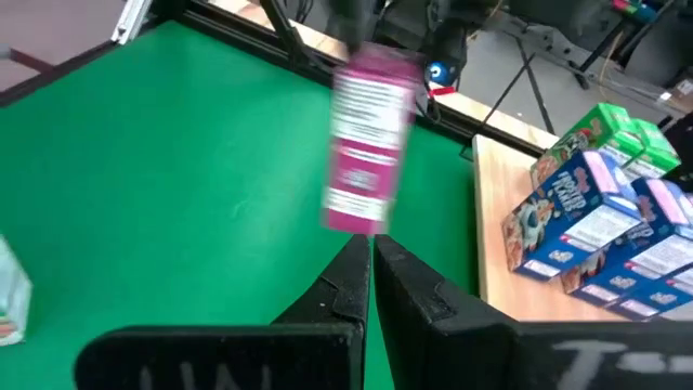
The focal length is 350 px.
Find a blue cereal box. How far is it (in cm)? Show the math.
Location: (578, 211)
Edges: (507, 257), (624, 176)
Apparent span = √((624 - 507)² + (257 - 176)²) = 142 px
Real span ≈ 12.9 cm
Depth = focal length · real span / apparent span = 350 · 12.9 / 142 = 31.8 cm
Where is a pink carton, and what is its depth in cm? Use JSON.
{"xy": [376, 81], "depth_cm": 19.4}
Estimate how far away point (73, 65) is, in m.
0.431
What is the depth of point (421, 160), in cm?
52.1
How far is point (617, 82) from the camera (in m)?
3.702
